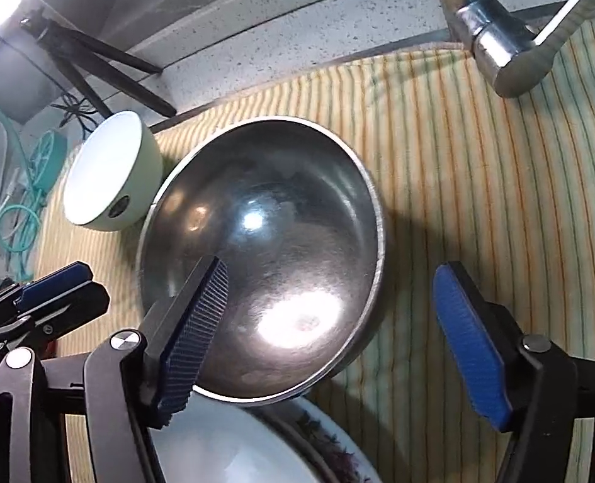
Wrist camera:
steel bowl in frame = 1.
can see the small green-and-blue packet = 0.
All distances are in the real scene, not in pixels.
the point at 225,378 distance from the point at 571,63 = 10.8 inches.
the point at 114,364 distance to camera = 2.8 inches.
